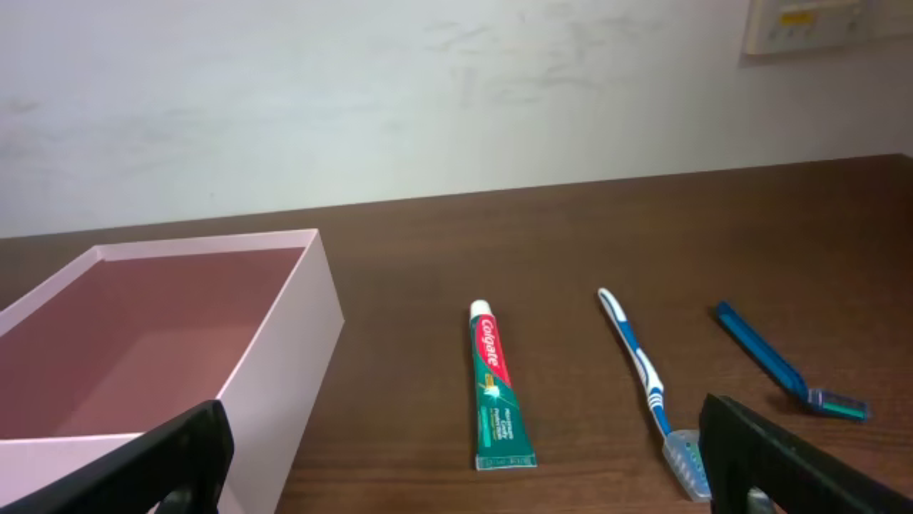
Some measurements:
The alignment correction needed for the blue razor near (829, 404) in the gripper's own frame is 22.2 centimeters right and 12.2 centimeters down.
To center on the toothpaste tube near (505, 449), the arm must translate right.
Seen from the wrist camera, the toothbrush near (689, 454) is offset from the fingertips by 4.5 centimeters right.
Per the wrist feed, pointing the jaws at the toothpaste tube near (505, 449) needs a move down.
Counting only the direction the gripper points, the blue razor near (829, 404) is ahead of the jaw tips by 14.0 centimeters.
